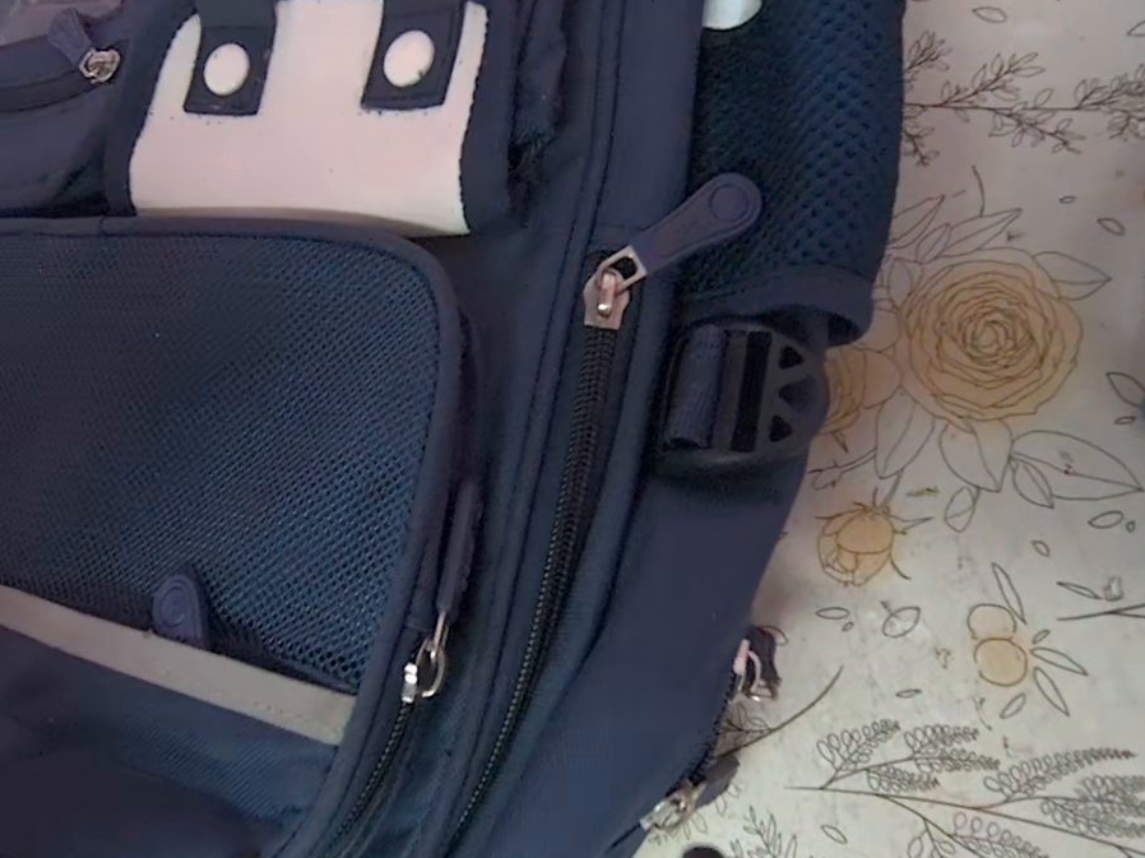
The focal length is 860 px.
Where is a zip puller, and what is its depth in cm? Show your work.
Pixel: (712, 218)
Endpoints: (583, 316), (753, 184)
Size in the image = √((753 - 583)² + (316 - 184)²) = 215 px
Physical size ≈ 4.6 cm
Distance = focal length × physical size / size in the image = 860 × 4.6 / 215 = 18.4 cm
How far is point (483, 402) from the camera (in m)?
0.19
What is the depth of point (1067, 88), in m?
0.21
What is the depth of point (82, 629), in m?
0.21
